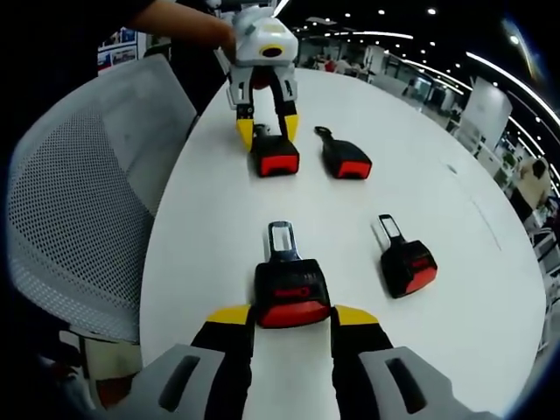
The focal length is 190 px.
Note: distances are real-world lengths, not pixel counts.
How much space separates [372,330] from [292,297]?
0.055 m

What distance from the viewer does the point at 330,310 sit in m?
0.111

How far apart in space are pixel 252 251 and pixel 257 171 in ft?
0.357

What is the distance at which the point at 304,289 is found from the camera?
0.371 ft

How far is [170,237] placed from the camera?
0.158 m

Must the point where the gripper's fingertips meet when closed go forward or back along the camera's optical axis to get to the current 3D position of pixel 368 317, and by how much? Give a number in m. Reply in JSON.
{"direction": "back", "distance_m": 0.044}

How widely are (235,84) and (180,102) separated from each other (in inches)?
7.79

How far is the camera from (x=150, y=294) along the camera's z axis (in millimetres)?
121

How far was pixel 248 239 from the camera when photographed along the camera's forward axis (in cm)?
16.7

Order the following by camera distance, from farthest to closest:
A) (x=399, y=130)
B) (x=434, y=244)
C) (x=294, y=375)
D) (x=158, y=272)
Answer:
(x=399, y=130) > (x=434, y=244) > (x=158, y=272) > (x=294, y=375)

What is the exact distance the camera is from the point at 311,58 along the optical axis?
13.462 ft

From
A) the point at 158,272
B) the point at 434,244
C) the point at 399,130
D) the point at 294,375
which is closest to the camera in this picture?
the point at 294,375

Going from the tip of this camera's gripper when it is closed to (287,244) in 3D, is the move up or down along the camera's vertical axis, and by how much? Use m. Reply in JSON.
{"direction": "up", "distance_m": 0.037}

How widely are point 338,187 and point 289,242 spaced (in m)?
0.106

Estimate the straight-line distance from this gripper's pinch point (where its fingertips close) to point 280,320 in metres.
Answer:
0.022

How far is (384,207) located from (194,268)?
0.726ft

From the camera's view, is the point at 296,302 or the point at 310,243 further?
the point at 310,243

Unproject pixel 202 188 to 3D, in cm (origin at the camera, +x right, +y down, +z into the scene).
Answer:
(-9.8, -3.3, 20.3)

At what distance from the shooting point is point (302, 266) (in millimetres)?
125

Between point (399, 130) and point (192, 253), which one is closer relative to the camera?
point (192, 253)

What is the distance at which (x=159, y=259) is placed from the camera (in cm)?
14.2

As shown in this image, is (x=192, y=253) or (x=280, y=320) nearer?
(x=280, y=320)

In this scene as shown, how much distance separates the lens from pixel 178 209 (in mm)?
181

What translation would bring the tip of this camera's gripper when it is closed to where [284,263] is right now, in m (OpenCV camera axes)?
(-0.005, -0.029, 0.002)

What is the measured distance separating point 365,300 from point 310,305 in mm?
63

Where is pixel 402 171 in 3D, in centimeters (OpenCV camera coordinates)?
(20.6, -7.9, 27.3)

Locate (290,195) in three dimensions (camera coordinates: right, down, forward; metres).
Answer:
(0.005, -0.024, 0.207)
